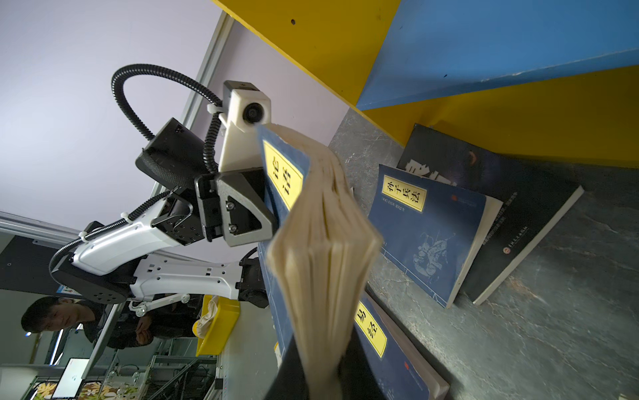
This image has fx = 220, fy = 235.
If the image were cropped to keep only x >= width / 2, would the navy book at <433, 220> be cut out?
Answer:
No
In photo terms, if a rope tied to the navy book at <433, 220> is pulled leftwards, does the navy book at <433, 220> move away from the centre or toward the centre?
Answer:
Toward the centre
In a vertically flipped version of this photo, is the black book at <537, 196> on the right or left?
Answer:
Right
